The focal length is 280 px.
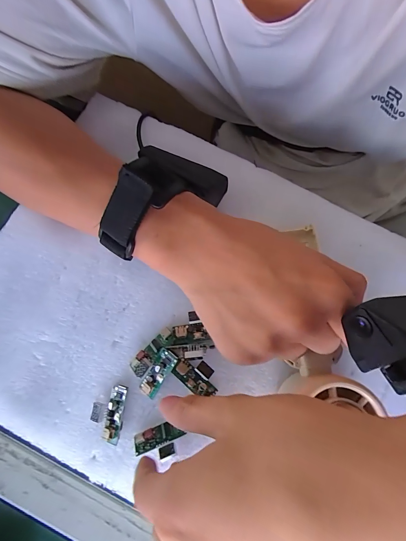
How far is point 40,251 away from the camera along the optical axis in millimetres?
235

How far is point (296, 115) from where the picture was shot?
0.277 m

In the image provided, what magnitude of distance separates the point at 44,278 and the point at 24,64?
0.154 meters

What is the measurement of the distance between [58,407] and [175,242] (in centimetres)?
15.7

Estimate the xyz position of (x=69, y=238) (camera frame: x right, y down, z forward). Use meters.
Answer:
(-0.112, -0.027, 0.237)

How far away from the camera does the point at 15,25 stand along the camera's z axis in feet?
0.596

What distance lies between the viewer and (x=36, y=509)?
225mm

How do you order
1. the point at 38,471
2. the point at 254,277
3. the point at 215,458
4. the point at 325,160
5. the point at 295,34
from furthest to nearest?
the point at 325,160 > the point at 38,471 > the point at 295,34 > the point at 254,277 > the point at 215,458

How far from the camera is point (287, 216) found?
24.7 cm

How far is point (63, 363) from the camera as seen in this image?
220 mm

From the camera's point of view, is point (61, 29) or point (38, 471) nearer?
point (61, 29)

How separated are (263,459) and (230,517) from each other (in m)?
0.020

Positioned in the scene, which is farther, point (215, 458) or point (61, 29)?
point (61, 29)

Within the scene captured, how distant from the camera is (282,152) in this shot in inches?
15.36

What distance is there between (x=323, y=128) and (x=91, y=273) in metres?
0.264

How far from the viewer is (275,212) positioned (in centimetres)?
24.8

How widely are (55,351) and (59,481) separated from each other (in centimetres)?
10.7

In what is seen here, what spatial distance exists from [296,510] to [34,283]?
22.8 centimetres

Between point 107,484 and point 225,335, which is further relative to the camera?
point 107,484

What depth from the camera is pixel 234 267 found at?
0.155 m

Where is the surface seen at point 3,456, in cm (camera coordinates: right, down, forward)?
(-16.4, 15.3, 23.3)

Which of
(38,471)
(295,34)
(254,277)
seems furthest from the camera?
(38,471)

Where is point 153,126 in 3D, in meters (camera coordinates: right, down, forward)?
(-0.045, -0.130, 0.254)
